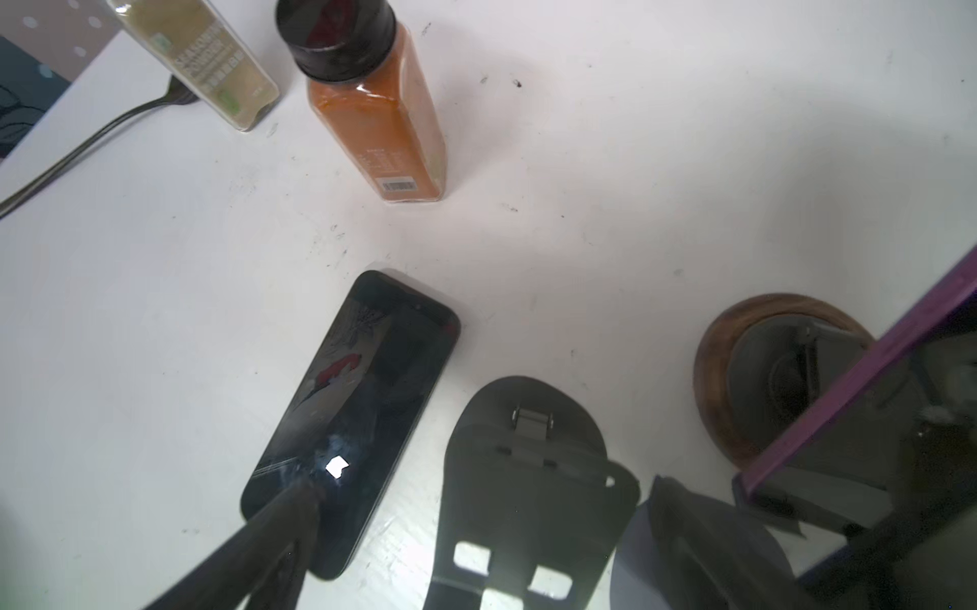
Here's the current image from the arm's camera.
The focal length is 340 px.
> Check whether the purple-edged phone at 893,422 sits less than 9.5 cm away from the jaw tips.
Nope
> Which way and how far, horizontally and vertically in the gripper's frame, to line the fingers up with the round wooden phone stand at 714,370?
You'd move 11.8 cm to the right and 2.2 cm down.
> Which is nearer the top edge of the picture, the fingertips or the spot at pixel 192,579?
The fingertips are closer to the top edge than the spot at pixel 192,579.
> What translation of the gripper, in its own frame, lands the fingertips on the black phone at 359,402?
Using the gripper's own axes, the move from the fingertips to the black phone at 359,402 is 6.9 cm to the left, 4.7 cm down and 8.6 cm forward.
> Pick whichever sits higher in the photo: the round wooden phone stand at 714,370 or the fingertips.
The round wooden phone stand at 714,370 is higher in the photo.
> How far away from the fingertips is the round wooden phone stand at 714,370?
About 14.4 cm.
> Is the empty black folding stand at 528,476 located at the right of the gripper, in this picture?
Yep
